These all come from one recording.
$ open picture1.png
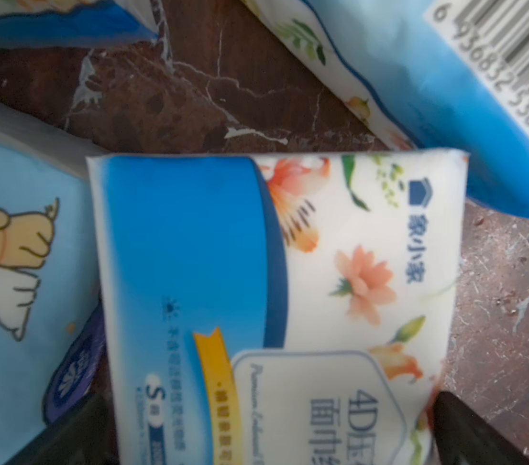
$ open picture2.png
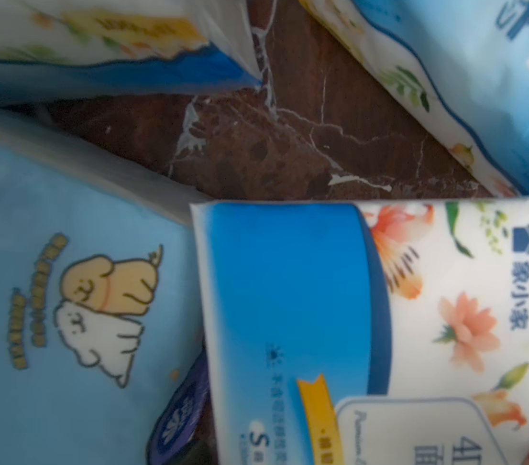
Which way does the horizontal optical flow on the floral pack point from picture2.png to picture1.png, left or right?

Left

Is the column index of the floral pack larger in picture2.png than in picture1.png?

Yes

